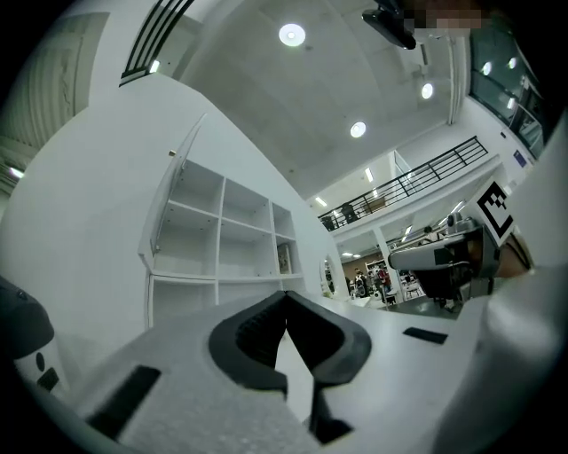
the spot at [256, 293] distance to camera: 93 cm.
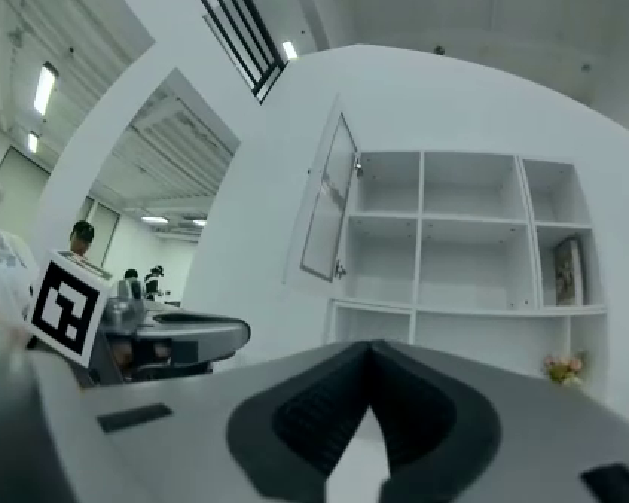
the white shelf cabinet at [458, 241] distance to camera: 82 cm.
